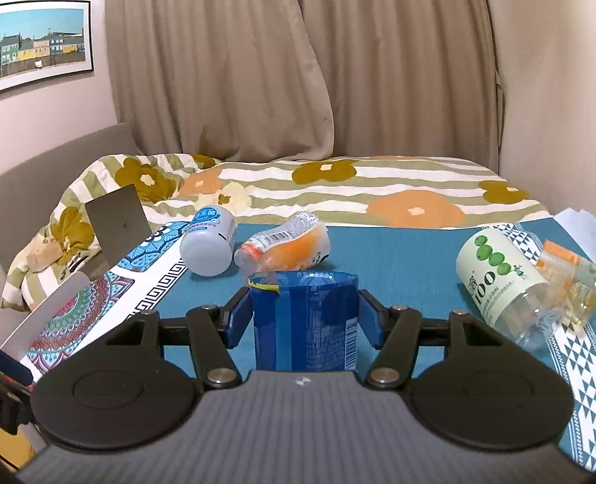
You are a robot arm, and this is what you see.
Of point <336, 324> and the green-dotted bottle cup at <503, 283>, which is a longer way from the camera? Answer in a sentence. Answer: Between point <336, 324> and the green-dotted bottle cup at <503, 283>, the one lying at greater depth is the green-dotted bottle cup at <503, 283>.
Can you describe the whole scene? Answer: A dark gripper in the foreground has a shiny blue container between its jaws, above a blue cloth with patterned edges. Several containers lie on the cloth, including a white one, an orange one and one with green dots on its label. Behind them is a bed with a striped, flowered cover, with beige curtains at the back and a framed picture on the left wall.
I want to know how far point <138, 69> is from the camera. Answer in a sentence. Answer: Seen from the camera, point <138, 69> lies at a depth of 114.9 cm.
Estimate the camera's range to the floral quilt at <335, 186>. Answer in a sentence. Answer: The floral quilt at <335, 186> appears at a camera distance of 93.0 cm.
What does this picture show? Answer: A gripper holds a blue container over a blue cloth with patterned borders, with several other containers lying around and a bed behind.
Please identify which of the blue cup at <304, 320> and point <430, 76> is nearest the camera. Answer in a sentence. Answer: Comparing how far the blue cup at <304, 320> and point <430, 76> are from the camera, the nearer is the blue cup at <304, 320>.
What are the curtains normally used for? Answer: Covering a window and blocking light
